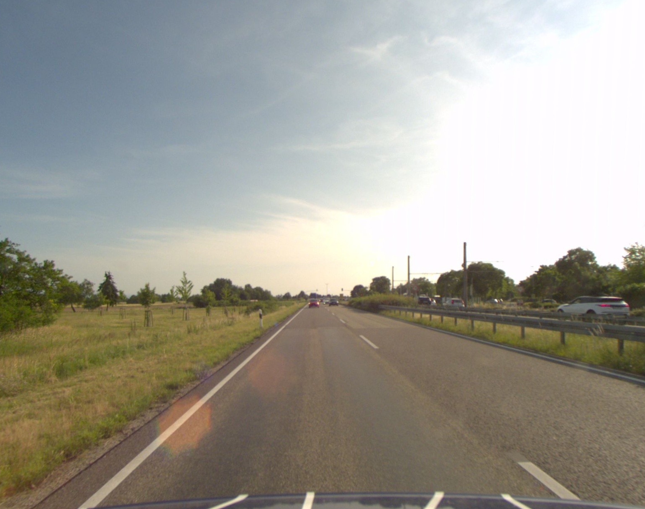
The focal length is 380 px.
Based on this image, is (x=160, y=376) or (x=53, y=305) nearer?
(x=160, y=376)

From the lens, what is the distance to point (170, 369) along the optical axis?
930 cm

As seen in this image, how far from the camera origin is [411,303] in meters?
37.2

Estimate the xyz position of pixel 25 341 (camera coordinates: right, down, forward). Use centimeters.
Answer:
(-1281, 374, 1571)

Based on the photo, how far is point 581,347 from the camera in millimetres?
10643

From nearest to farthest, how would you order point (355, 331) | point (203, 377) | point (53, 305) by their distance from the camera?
point (203, 377), point (355, 331), point (53, 305)

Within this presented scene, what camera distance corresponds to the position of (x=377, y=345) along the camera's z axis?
41.5 ft

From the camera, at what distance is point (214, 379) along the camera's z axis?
319 inches

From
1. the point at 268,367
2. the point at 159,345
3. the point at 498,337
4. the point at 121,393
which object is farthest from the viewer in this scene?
the point at 159,345

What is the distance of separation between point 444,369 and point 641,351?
4833 mm

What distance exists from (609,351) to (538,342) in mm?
2191

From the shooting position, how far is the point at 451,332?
16.7m

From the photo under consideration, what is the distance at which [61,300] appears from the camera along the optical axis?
2263cm

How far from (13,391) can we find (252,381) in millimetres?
5384

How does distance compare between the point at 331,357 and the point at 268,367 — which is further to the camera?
the point at 331,357

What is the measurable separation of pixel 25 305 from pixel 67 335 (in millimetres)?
2601

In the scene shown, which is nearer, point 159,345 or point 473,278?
point 159,345

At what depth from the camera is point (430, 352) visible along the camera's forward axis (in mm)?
10808

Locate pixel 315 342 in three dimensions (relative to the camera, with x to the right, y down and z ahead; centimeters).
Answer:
(-26, 335, 1421)

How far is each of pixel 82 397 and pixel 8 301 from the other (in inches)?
653

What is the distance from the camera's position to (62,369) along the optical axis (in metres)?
11.2

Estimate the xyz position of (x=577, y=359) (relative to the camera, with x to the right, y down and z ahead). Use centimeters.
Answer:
(613, 253, 908)

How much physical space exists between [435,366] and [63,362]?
11.3 metres
